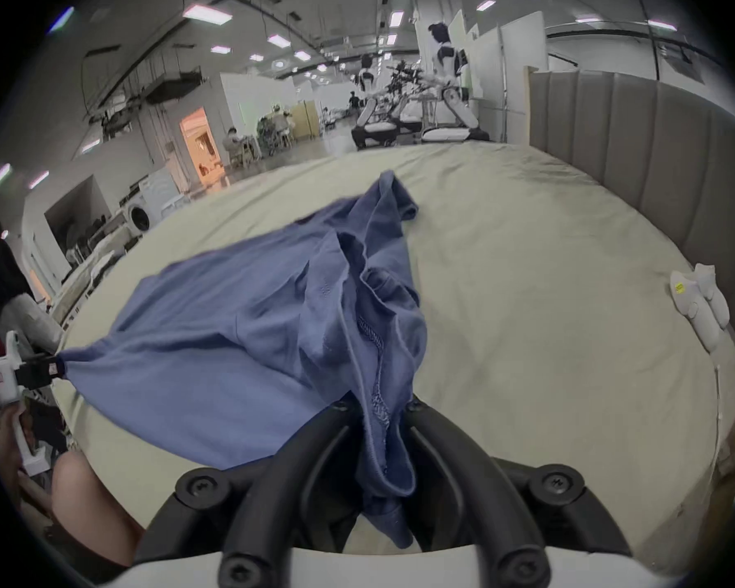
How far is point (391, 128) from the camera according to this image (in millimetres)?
3108

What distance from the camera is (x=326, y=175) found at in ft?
1.832

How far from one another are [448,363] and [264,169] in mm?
5461

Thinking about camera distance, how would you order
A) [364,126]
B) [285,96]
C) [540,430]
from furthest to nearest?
[285,96], [364,126], [540,430]

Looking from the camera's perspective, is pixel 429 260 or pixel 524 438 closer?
pixel 524 438

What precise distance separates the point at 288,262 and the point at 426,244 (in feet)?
0.494

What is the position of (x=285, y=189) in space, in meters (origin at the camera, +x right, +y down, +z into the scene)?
(-0.212, -0.267, 0.540)

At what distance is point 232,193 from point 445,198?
0.756 meters

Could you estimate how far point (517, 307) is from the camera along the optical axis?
16.9 cm

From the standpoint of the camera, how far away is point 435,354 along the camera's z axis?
0.156m

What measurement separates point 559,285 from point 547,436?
0.472 feet

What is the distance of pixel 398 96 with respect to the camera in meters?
3.648

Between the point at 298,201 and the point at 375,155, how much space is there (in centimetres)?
37.6

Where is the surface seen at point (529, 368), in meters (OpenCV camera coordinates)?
(0.112, 0.052, 0.131)

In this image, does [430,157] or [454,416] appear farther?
[430,157]

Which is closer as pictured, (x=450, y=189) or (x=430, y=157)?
(x=450, y=189)

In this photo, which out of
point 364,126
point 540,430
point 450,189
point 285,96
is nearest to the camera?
point 540,430

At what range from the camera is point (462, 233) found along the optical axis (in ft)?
0.848

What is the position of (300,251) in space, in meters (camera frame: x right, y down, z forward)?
(-0.072, -0.046, 0.243)

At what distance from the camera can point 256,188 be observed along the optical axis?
642mm

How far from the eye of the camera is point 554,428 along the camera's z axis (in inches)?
3.84

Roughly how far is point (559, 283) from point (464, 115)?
2.576m

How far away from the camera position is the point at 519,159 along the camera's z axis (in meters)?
0.492
